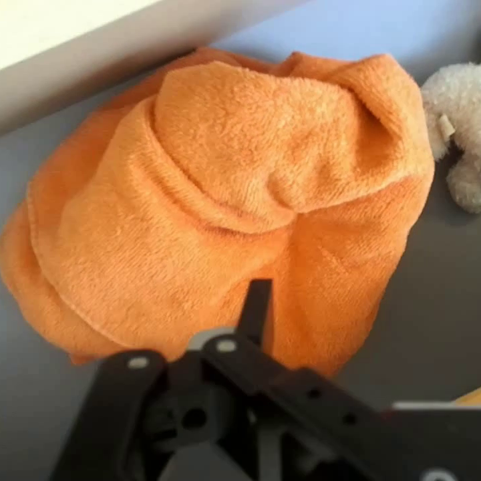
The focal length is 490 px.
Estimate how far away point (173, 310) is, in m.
0.27
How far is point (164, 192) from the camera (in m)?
0.25
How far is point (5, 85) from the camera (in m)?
0.23
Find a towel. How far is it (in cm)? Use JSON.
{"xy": [244, 174], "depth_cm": 23.3}
